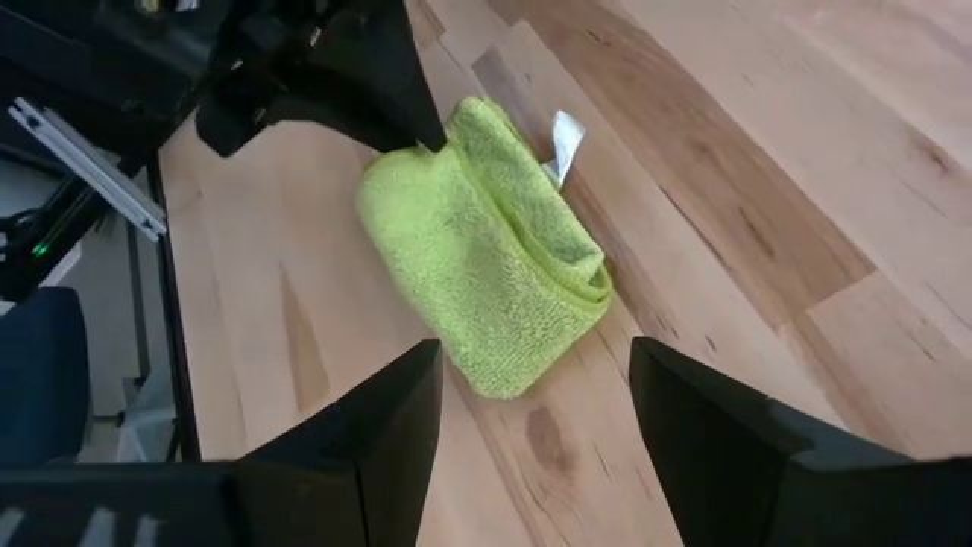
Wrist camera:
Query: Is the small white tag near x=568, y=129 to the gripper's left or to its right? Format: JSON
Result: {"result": "right"}
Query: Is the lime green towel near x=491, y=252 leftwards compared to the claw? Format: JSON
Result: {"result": true}
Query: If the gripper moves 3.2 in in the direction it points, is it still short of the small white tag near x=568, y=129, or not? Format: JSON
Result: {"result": true}
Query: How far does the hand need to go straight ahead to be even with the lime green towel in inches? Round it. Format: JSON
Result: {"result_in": 5}
